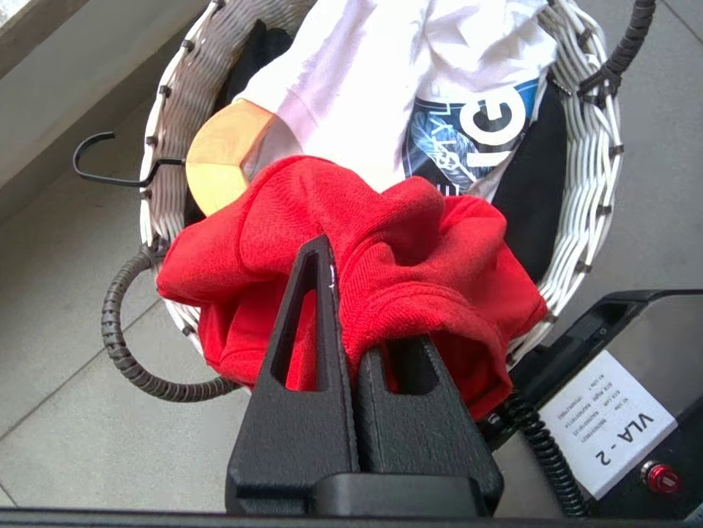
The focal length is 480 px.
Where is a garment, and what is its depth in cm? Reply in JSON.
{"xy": [529, 196], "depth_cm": 35.8}
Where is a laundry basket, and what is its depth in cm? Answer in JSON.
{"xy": [587, 70], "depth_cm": 33.8}
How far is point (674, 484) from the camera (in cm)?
41.2
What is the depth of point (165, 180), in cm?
37.5
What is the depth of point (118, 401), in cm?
69.4
